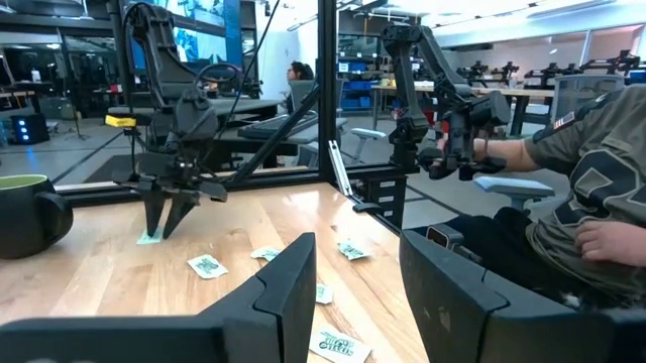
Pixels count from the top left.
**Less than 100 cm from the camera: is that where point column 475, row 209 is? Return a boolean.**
false

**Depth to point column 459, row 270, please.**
roughly 7.5 cm

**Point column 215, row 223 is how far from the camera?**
roughly 59.0 cm

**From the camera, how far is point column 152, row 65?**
roughly 56.0 cm

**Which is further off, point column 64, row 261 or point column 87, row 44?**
point column 87, row 44

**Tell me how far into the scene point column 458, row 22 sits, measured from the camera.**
roughly 488.0 cm

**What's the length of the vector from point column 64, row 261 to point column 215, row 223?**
roughly 22.0 cm

